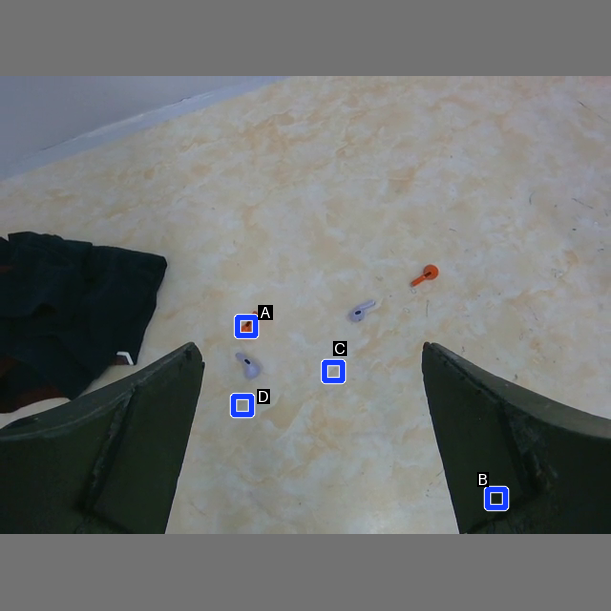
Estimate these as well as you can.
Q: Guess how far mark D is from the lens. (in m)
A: 0.37 m
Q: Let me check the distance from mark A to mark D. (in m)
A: 0.08 m
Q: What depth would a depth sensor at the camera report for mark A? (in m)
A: 0.39 m
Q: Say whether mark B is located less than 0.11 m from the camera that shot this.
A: Yes
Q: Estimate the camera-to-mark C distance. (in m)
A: 0.38 m
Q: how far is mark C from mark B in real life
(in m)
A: 0.29 m
